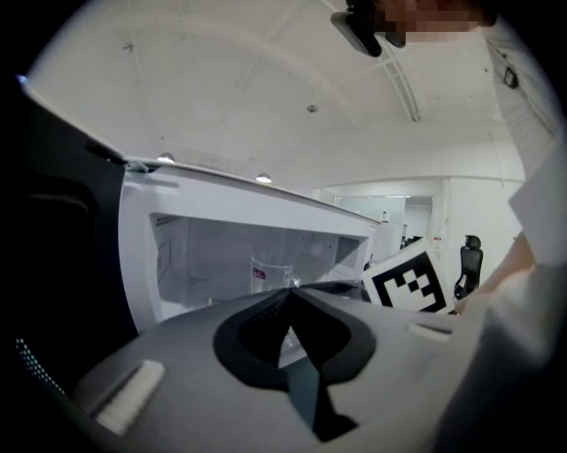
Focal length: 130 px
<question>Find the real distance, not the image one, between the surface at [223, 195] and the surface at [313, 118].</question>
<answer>3.79 m</answer>
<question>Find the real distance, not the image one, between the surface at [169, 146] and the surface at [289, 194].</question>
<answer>6.42 m</answer>
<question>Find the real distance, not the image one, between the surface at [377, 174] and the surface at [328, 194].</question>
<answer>2.51 m</answer>
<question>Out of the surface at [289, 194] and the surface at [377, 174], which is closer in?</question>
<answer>the surface at [289, 194]</answer>
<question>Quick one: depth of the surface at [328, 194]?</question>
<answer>4.91 m</answer>
